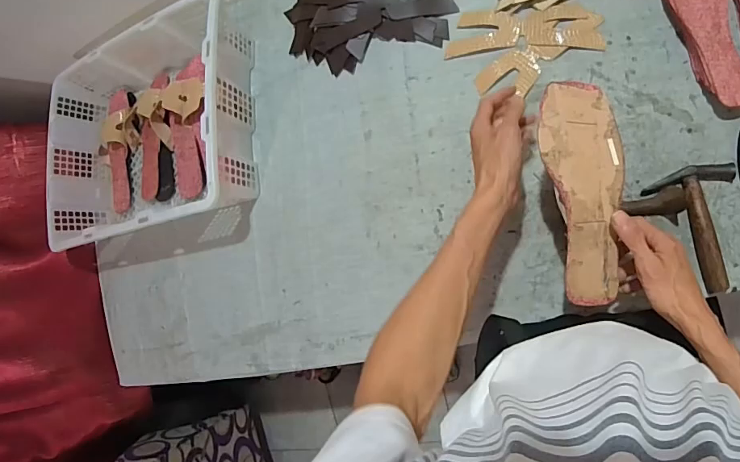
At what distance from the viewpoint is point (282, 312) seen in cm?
80.1

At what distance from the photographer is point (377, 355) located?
432 millimetres

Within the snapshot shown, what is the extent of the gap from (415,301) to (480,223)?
105 mm

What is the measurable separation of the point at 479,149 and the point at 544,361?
242 millimetres

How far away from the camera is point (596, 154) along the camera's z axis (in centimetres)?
45.9

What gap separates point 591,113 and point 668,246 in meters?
0.160

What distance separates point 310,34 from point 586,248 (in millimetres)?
553

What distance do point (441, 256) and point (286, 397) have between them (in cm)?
141.6

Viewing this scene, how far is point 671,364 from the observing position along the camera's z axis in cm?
36.3

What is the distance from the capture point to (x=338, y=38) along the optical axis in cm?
75.4

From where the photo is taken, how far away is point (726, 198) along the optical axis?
21.83 inches

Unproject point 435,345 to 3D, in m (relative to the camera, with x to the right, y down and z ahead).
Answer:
(0.057, 0.103, 0.441)

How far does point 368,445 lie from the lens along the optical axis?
0.330m

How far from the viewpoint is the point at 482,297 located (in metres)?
0.682

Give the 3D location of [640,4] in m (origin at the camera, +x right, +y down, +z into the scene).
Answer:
(0.379, -0.348, 0.604)

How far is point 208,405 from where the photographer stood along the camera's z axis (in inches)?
55.54

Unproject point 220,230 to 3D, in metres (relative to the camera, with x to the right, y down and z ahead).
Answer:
(-0.272, -0.001, 0.863)
